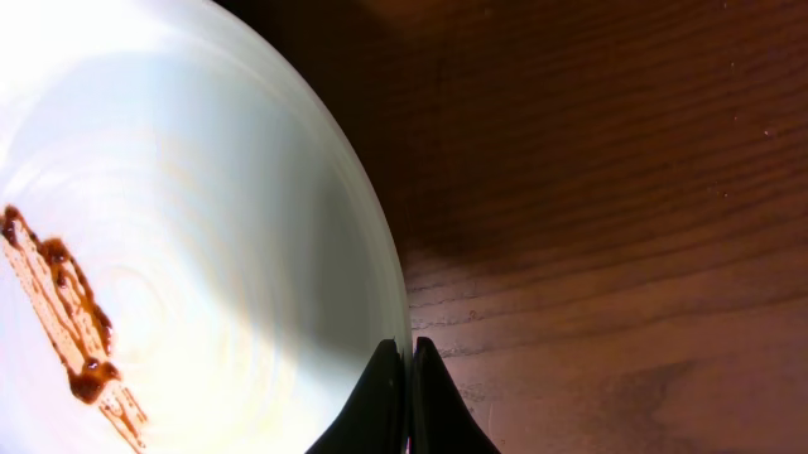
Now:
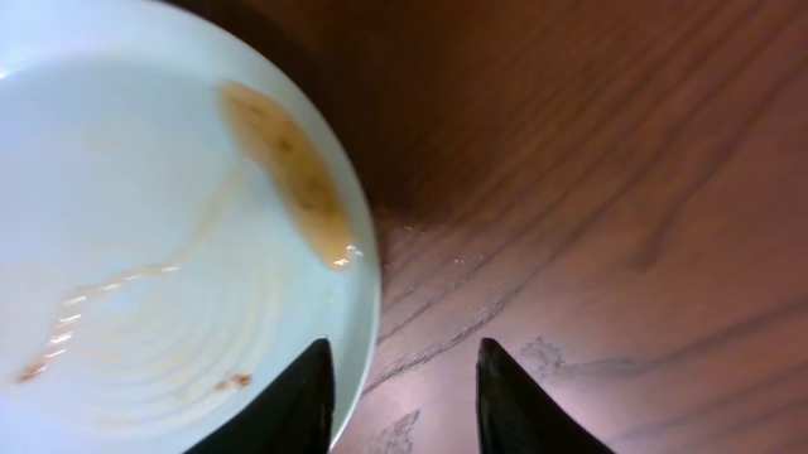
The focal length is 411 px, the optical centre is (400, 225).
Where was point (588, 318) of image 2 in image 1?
out of view
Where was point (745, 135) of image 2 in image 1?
out of view
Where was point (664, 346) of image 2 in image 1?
out of view
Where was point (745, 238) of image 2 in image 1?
out of view
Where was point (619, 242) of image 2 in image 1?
out of view
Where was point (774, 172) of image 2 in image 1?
out of view
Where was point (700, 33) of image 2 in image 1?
out of view
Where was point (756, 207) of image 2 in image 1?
out of view
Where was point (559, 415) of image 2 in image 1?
on the gripper
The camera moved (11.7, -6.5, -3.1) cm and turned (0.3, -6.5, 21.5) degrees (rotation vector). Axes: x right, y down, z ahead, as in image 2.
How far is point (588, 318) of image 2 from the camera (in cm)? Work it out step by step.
Same point in image 1: out of view, so can't triangulate
Depth by eye ≈ 14.7 cm
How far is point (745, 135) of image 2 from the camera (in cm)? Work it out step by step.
Same point in image 1: out of view, so can't triangulate
Depth by eye ≈ 13.2 cm
